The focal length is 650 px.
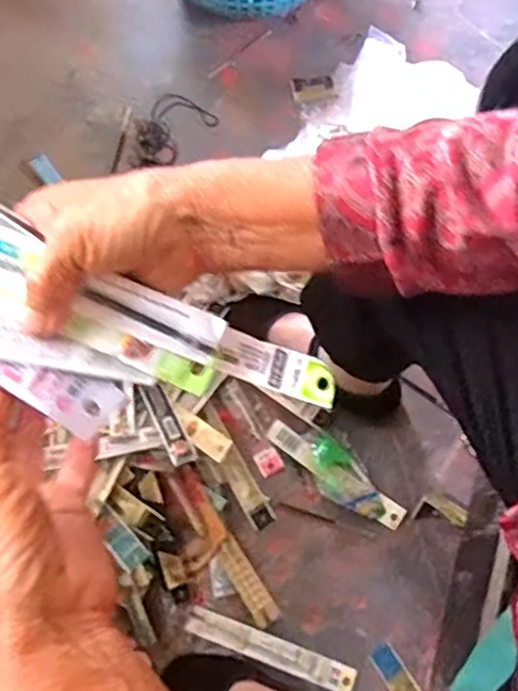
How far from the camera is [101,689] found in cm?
24.1

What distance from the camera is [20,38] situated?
1006mm

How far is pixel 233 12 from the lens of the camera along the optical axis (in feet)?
3.04

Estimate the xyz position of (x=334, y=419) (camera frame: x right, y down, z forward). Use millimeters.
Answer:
(89, 86, 765)

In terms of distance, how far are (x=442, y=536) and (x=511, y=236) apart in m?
0.52

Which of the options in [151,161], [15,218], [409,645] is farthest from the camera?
[151,161]

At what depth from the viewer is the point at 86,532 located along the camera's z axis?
0.30 m

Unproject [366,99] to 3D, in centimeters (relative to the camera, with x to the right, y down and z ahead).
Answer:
(15.4, -35.4, 90.2)

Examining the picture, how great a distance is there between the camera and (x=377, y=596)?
0.71m

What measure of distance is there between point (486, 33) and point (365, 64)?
24.0cm

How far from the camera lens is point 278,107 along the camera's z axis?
0.92 meters

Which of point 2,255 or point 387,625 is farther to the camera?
point 387,625

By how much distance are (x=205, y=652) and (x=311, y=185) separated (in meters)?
0.55

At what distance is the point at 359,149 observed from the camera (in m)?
0.30

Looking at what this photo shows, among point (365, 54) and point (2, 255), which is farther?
point (365, 54)

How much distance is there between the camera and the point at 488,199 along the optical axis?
11.21 inches

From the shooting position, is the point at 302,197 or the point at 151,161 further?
the point at 151,161

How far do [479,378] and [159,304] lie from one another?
21.2cm

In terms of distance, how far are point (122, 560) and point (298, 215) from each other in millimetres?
468

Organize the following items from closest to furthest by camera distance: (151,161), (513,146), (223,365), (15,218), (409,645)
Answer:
(513,146)
(15,218)
(223,365)
(409,645)
(151,161)

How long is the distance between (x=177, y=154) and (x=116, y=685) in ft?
2.50

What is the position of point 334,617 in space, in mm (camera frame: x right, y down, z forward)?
(80, 283, 700)

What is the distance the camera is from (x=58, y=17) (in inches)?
39.89
